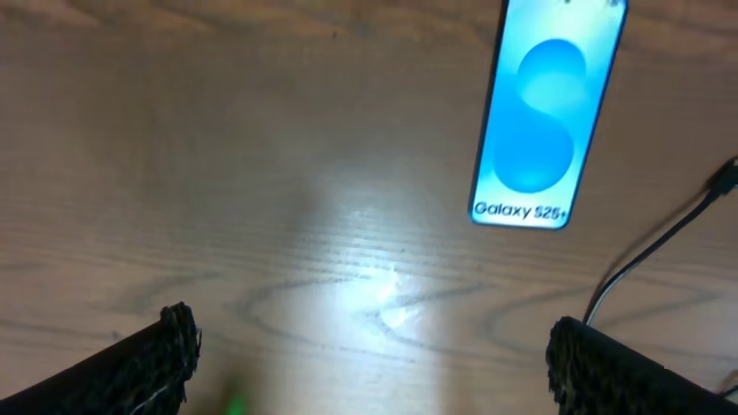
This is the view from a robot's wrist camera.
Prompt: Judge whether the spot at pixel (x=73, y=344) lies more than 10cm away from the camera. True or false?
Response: true

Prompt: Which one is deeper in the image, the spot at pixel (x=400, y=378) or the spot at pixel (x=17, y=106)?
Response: The spot at pixel (x=400, y=378) is farther.

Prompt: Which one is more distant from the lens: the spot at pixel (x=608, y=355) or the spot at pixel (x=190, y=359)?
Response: The more distant is the spot at pixel (x=190, y=359).

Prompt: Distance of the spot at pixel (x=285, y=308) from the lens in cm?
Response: Somewhere near 31.8cm.

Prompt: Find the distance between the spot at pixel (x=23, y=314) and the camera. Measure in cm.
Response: Depth: 32.1cm.

